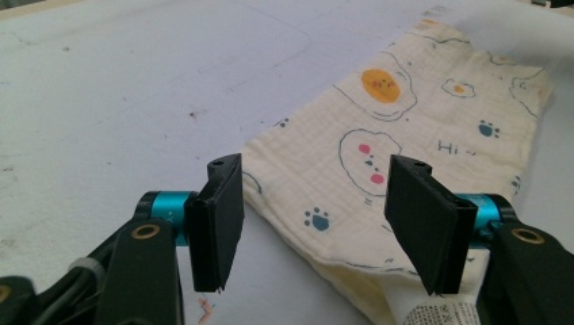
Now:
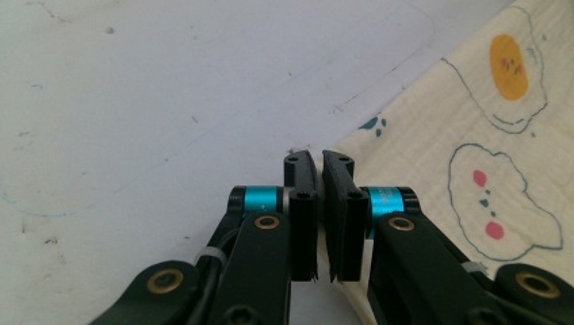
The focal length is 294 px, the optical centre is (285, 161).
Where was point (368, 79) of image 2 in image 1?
[256, 72]
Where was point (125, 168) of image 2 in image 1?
[69, 128]
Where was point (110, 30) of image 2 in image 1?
[66, 48]
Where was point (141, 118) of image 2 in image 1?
[84, 99]
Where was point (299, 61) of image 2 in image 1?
[207, 63]
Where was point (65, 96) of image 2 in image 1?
[27, 89]
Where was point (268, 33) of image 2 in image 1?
[187, 47]
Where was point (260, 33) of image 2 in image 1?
[181, 47]
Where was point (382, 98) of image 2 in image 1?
[264, 82]
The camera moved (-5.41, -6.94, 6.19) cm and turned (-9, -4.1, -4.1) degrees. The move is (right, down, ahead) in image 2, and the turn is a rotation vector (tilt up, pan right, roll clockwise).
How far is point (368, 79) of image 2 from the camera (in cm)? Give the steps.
In image 1: (256, 72)
Lens distortion: small
Corrected for the turn = (256, 72) rotated by (9, 4.1, 4.1) degrees = (285, 18)
Shift in x = 285 - 368 = -83 px
Pixels from centre = 285 - 285 = 0 px
Depth = (focal length * move right - pixels from centre * move ahead) / shift = (294 * (-5.41) - 0 * 6.19) / (-83) = (-1590.54 - 0) / (-83) = -1590.54 / (-83) = 19.2 cm
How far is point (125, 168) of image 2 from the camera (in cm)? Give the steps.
In image 1: (69, 128)
Lens distortion: small
Corrected for the turn = (69, 128) rotated by (9, 4.1, 4.1) degrees = (98, 68)
Shift in y = 68 - 168 = -100 px
Pixels from centre = 68 - 161 = -93 px
Depth = (focal length * move down - pixels from centre * move ahead) / shift = (294 * (-6.94) - (-93) * 6.19) / (-100) = (-2040.36 - (-575.67)) / (-100) = -1464.69 / (-100) = 14.6 cm
